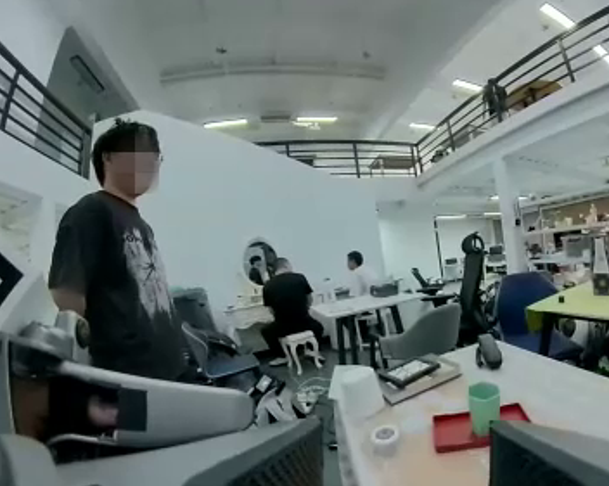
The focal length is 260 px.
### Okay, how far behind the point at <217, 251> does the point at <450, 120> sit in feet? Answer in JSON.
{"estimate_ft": 3.9}

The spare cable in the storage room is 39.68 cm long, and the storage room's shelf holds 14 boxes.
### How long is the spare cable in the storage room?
The spare cable is 39.68 cm long.

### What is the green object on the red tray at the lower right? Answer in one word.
Cup

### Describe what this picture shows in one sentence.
A person in a dark printed T-shirt stands at the left of a bright, cluttered room with white walls, while two other people sit near tables in the background.

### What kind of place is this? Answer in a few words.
An open indoor workspace

